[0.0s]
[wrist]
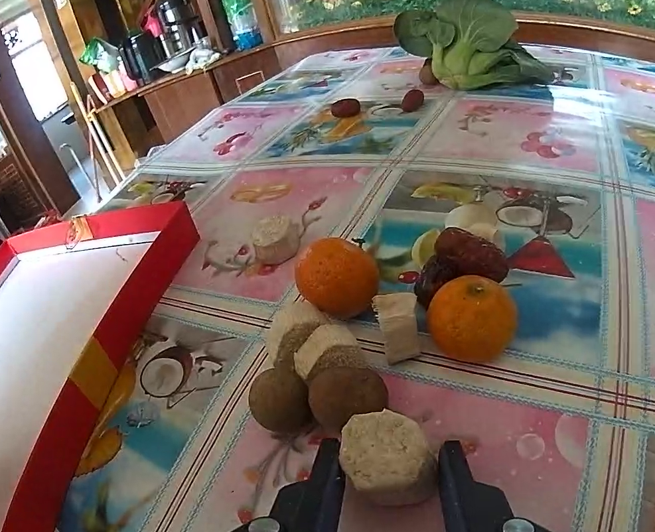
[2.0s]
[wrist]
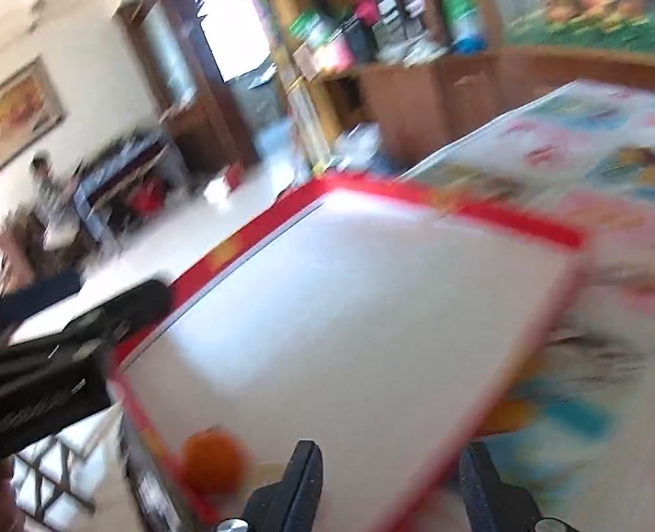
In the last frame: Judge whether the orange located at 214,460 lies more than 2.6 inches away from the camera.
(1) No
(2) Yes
2
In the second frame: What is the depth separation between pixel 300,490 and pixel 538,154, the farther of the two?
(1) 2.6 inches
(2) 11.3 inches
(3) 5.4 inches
2
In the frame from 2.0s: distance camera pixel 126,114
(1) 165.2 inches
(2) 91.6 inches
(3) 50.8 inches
1
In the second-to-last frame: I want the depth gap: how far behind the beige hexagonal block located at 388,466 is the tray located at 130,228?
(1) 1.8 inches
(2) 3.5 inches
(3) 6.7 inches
3
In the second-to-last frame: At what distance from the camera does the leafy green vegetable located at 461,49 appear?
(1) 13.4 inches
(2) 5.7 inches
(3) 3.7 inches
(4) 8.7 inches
1
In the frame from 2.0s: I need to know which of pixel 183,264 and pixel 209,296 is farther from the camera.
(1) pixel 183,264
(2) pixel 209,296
1
